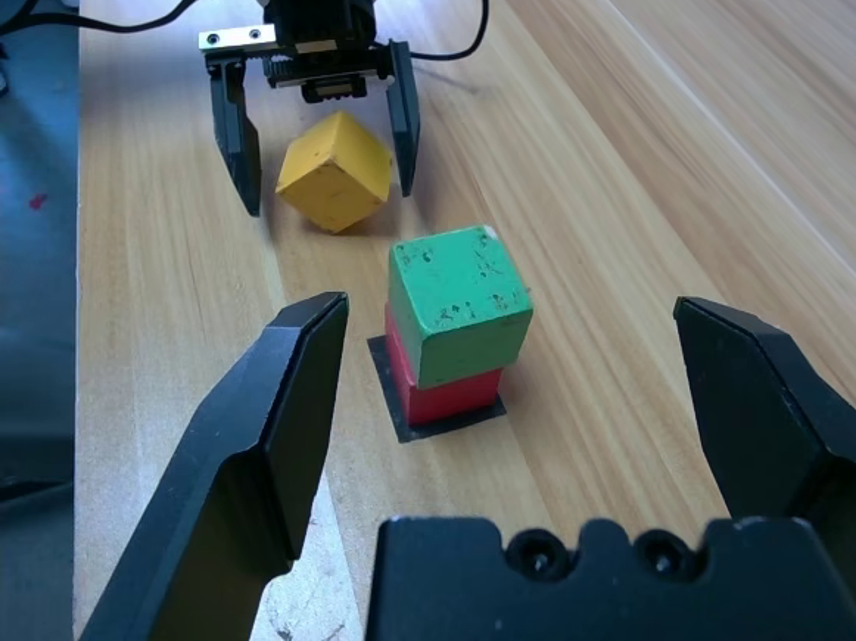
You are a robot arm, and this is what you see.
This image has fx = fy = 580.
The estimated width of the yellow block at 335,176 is 53 mm.
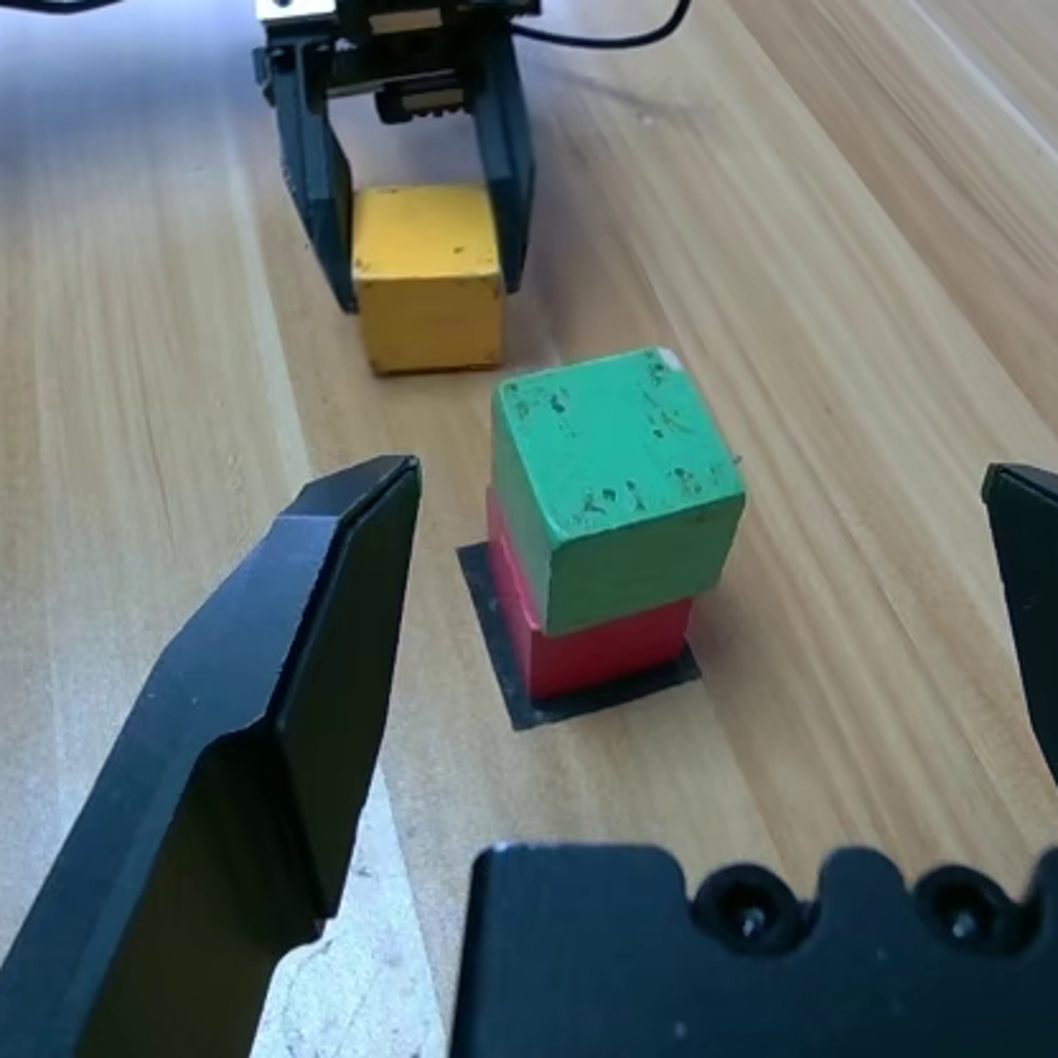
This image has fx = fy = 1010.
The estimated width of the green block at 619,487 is 48 mm.
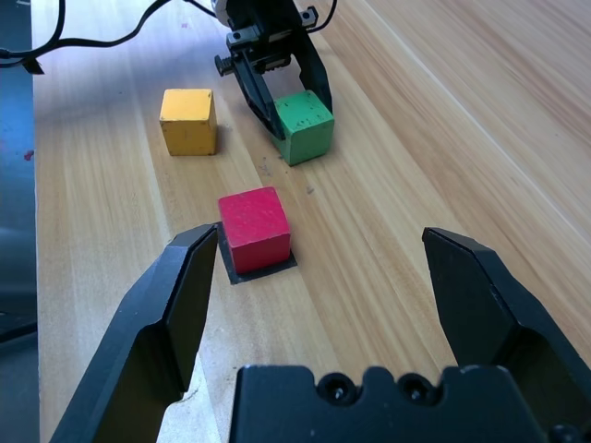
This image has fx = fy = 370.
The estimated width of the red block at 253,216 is 40 mm.
